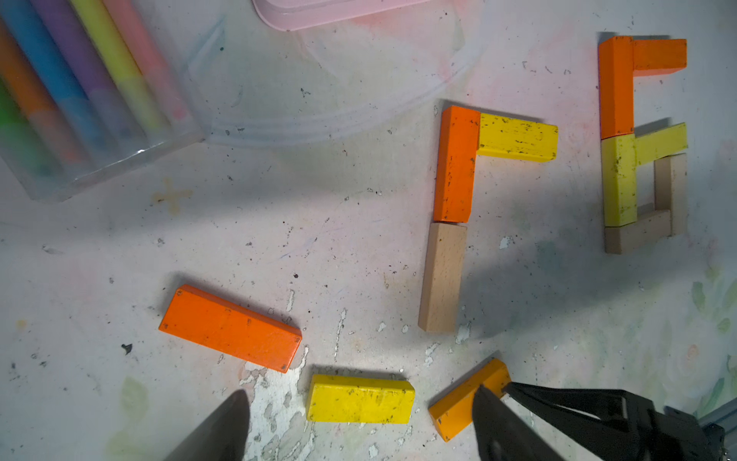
how much farther is the spot at pixel (x=667, y=193) compared to the tan bar at (x=442, y=279)
(A) 16cm
(B) 68cm
(C) 8cm
(D) 33cm
(C)

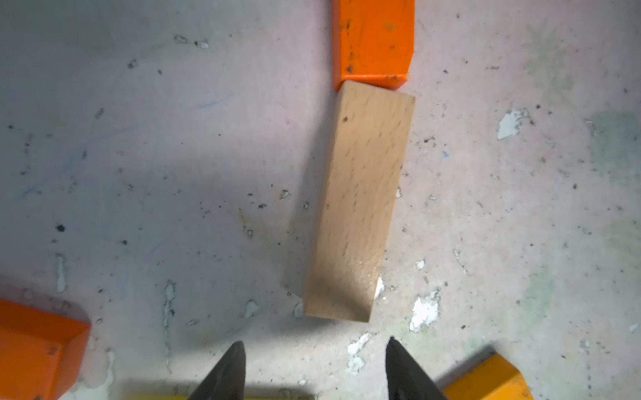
how much farther is the spot at pixel (x=485, y=219) compared to the spot at pixel (x=161, y=146)
(A) 2cm
(B) 4cm
(A)

